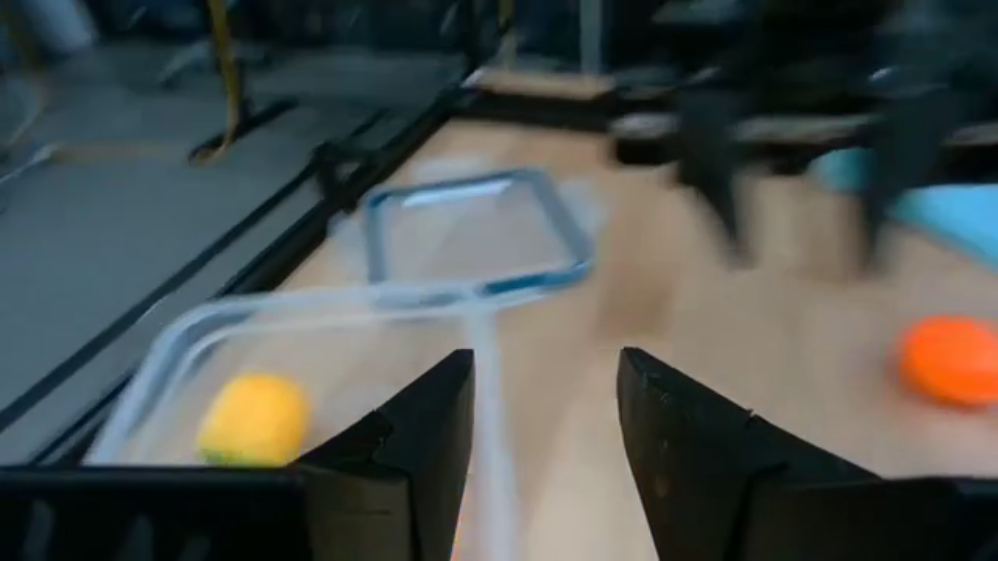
**Question:** Could you tell me how far to the left or right the orange toy fruit at column 951, row 343 is from the fingers in centimeters? Return JSON. Use signs: + is left.
**Answer:** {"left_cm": -24.1}

**Question:** Approach-axis distance from fingertips to the orange toy fruit at column 951, row 343, please. Measure in centimeters. Return JSON.
**Answer:** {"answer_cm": 15.7}

